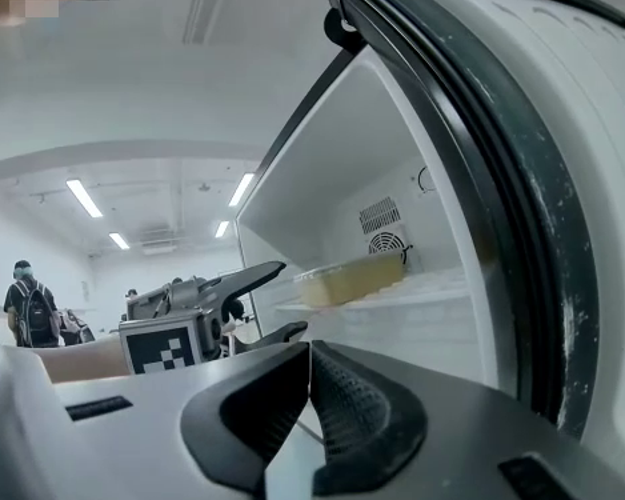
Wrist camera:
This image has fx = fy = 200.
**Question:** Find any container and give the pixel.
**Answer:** 352,282

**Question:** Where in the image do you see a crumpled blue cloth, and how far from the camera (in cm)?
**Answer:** not in the image

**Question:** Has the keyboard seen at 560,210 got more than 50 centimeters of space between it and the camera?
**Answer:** keyboard not visible

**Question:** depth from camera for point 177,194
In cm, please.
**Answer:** around 307 centimeters

